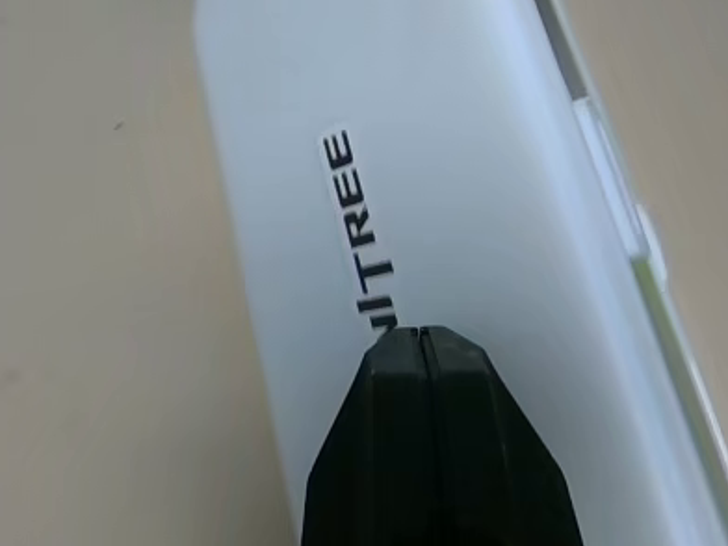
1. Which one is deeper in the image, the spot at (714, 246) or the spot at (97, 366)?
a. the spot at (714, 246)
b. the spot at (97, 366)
b
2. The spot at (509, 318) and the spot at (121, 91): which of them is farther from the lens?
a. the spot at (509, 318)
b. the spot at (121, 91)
b
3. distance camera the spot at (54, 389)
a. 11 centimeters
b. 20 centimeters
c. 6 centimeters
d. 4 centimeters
b
